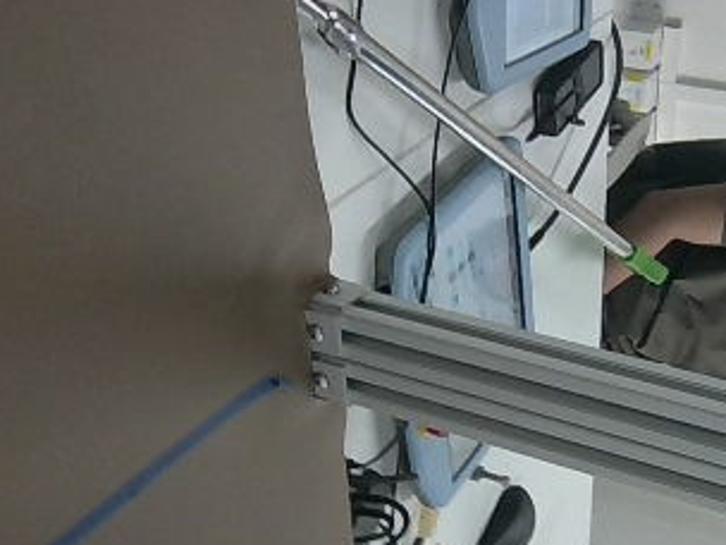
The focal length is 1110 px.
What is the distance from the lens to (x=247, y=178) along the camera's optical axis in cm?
55.4

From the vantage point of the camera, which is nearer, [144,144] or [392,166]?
[144,144]

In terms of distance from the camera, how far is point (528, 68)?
38.07 inches

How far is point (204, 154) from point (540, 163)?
632 millimetres

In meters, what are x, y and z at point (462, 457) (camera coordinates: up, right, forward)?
(-0.173, 0.092, 1.029)

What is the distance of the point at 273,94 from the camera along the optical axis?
55.6 centimetres

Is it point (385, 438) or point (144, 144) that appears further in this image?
point (385, 438)

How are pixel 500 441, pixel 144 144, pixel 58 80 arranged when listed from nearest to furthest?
pixel 58 80 < pixel 144 144 < pixel 500 441

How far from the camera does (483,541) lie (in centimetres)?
119.6

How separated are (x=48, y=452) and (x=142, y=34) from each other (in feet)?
0.581

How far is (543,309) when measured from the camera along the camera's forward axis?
47.36 inches

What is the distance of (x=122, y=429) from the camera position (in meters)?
0.518

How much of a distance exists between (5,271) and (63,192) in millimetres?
39

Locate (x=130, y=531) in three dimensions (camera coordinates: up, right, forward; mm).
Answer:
(-122, -108, 535)

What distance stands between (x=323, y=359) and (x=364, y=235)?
0.250 m

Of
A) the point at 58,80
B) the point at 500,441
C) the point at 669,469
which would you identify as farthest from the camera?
the point at 500,441

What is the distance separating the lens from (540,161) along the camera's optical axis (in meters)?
1.102

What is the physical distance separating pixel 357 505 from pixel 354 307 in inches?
10.42

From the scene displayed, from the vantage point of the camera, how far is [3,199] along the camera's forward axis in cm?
43.7

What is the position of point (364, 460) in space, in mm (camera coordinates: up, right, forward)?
(-158, 1, 938)

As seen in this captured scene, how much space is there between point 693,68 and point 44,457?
87.15 inches

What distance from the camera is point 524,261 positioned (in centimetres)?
104.7

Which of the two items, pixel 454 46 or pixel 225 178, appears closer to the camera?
pixel 225 178
